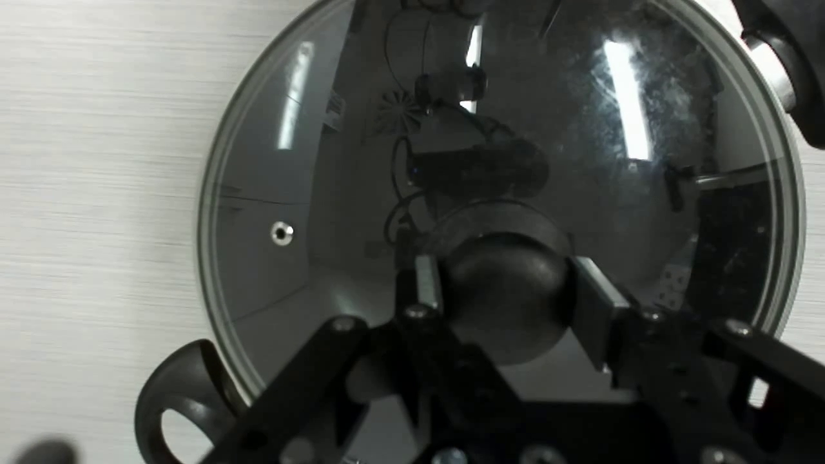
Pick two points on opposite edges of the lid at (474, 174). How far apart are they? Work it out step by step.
Actual size: about 24.0 cm
Edges: (200, 209), (788, 135)
Size in the image = sqrt((788 - 200)^2 + (209 - 135)^2) = 593 px
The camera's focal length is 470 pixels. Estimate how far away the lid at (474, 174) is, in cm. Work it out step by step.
Depth = focal length * actual size / size in the image = 470 * 24.0 / 593 = 19.0 cm
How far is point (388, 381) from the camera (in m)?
0.12
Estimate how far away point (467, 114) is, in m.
0.19
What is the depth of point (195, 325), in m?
0.33
